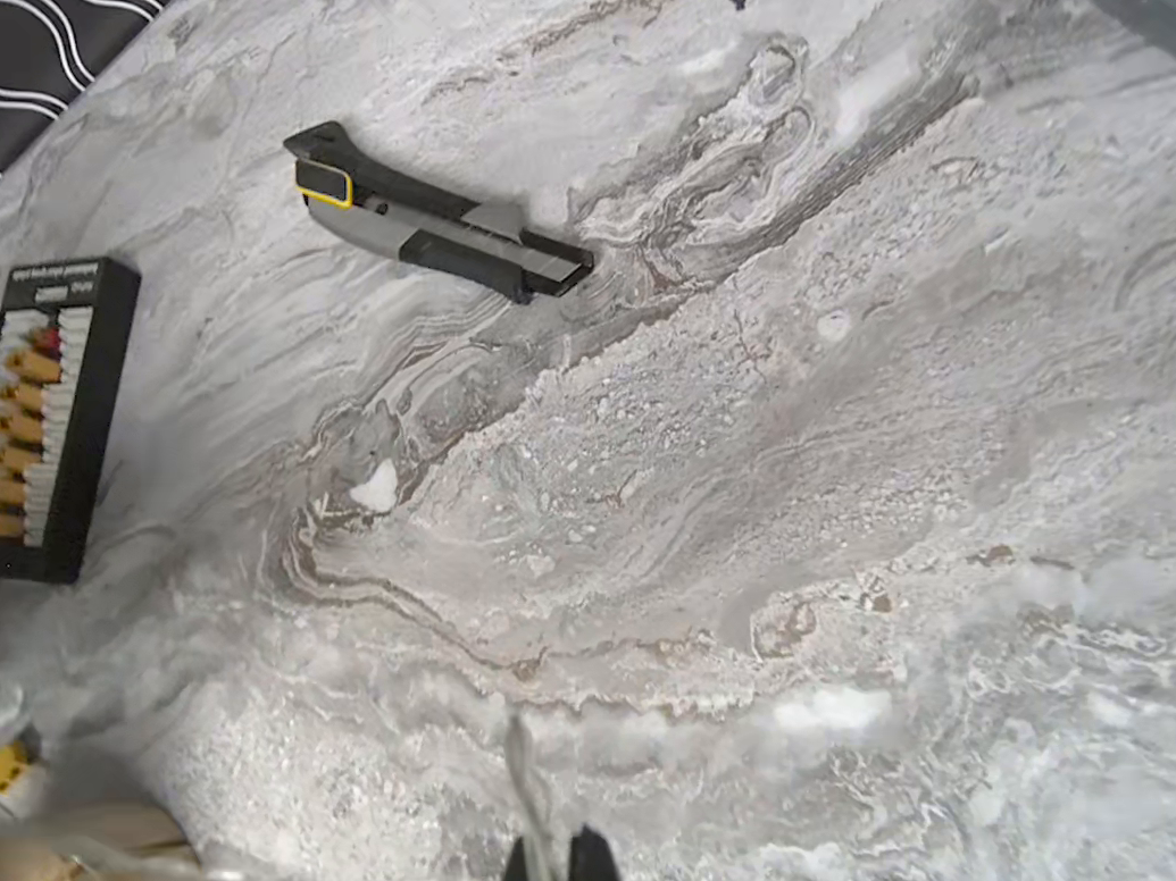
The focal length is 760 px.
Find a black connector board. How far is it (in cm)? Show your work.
Location: (26, 488)
Edges: (7, 577), (76, 260)
Size in the image = √((76 − 7)² + (577 − 260)²) = 324 px
Actual size ≈ 14.2 cm
Distance = focal length × actual size / size in the image = 760 × 14.2 / 324 = 33.3 cm
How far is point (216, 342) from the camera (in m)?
0.351
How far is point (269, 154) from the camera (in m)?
0.370
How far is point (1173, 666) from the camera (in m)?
0.203
